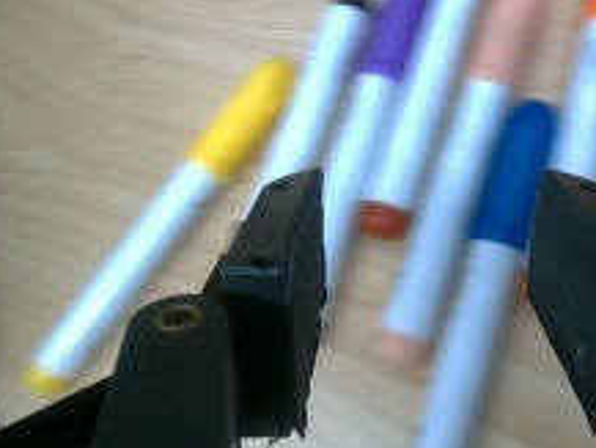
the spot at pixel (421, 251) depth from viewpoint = 6.8in
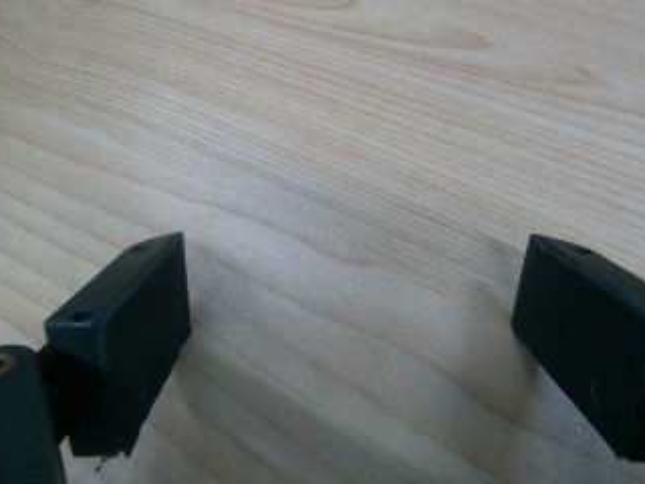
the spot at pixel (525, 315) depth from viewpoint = 3.7in
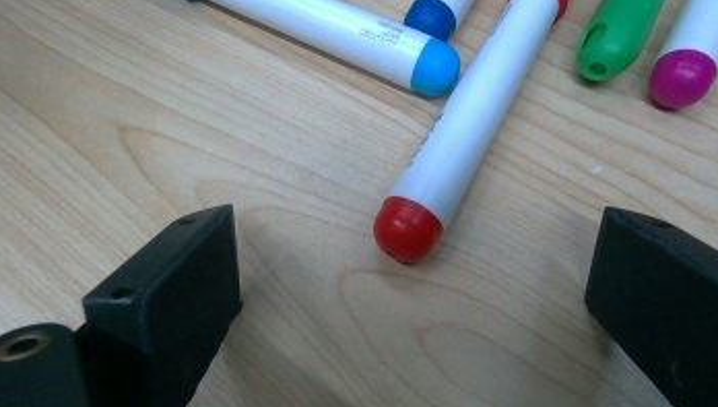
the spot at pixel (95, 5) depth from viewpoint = 6.0in
